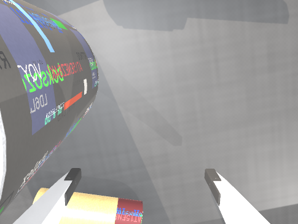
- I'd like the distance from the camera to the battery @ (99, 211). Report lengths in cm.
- 14.6 cm or so.
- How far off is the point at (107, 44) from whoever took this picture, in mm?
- The depth is 138 mm.
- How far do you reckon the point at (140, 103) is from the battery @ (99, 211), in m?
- Roughly 0.075 m.
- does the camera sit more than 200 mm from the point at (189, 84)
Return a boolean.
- false
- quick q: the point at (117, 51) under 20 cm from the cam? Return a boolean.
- true
